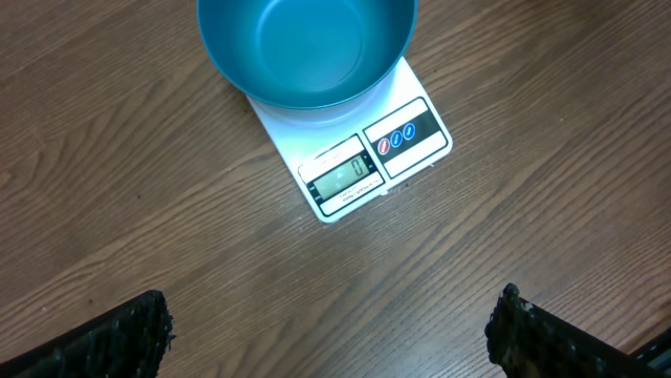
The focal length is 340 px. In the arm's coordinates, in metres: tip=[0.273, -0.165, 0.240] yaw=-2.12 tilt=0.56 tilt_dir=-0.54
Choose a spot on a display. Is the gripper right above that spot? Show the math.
Display: at (352, 171)
Where the gripper would land: (336, 249)
Error right in the picture ≈ 0.015 m
Error up in the picture ≈ 0.076 m
Picture right, in the arm's axes = (cos(yaw), sin(yaw)) = (cos(-2.12), sin(-2.12)) = (-0.522, -0.853)
Picture up, in the arm's axes = (-sin(yaw), cos(yaw)) = (0.853, -0.522)
Move = error right · picture right + error up · picture up = 0.015 · (-0.522, -0.853) + 0.076 · (0.853, -0.522) = (0.057, -0.052) m
Target = tip + move = (0.273, -0.165) + (0.057, -0.052) = (0.330, -0.217) m
Distance to move = √(0.057² + (-0.052)²) = 0.077 m
Lined up (within 0.02 m)? 0.077 ≥ 0.02, so no
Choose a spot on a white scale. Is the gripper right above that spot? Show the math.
White scale: at (354, 146)
Where the gripper would land: (336, 249)
Error right in the picture ≈ 0.017 m
Error up in the picture ≈ 0.099 m
Picture right, in the arm's axes = (cos(yaw), sin(yaw)) = (cos(-2.12), sin(-2.12)) = (-0.522, -0.853)
Picture up, in the arm's axes = (-sin(yaw), cos(yaw)) = (0.853, -0.522)
Move = error right · picture right + error up · picture up = 0.017 · (-0.522, -0.853) + 0.099 · (0.853, -0.522) = (0.076, -0.066) m
Target = tip + move = (0.273, -0.165) + (0.076, -0.066) = (0.349, -0.231) m
Distance to move = √(0.076² + (-0.066)²) = 0.101 m
Lined up (within 0.02 m)? 0.101 ≥ 0.02, so no
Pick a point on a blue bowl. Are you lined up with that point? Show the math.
Blue bowl: at (304, 51)
Where the gripper would land: (336, 249)
Error right in the picture ≈ -0.032 m
Error up in the picture ≈ 0.185 m
Picture right, in the arm's axes = (cos(yaw), sin(yaw)) = (cos(-2.12), sin(-2.12)) = (-0.522, -0.853)
Picture up, in the arm's axes = (-sin(yaw), cos(yaw)) = (0.853, -0.522)
Move = error right · picture right + error up · picture up = -0.032 · (-0.522, -0.853) + 0.185 · (0.853, -0.522) = (0.175, -0.069) m
Target = tip + move = (0.273, -0.165) + (0.175, -0.069) = (0.448, -0.234) m
Distance to move = √(0.175² + (-0.069)²) = 0.188 m
Lined up (within 0.02 m)? 0.188 ≥ 0.02, so no
